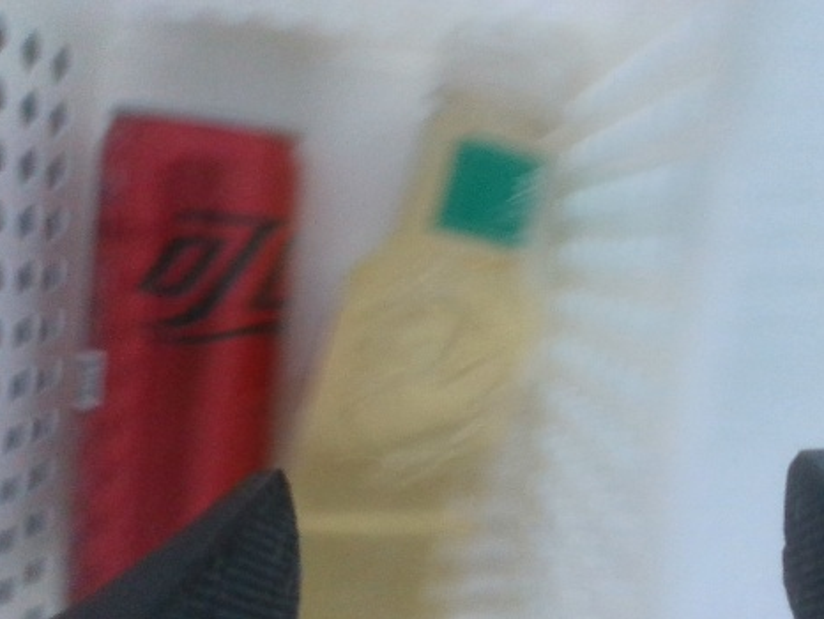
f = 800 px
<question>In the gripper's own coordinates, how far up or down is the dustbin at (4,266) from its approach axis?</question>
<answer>1.0 cm up</answer>
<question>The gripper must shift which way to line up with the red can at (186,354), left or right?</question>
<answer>left</answer>
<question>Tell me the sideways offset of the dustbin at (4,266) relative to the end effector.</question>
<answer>13.7 cm left</answer>
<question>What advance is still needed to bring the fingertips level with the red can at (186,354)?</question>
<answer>approx. 10.0 cm</answer>
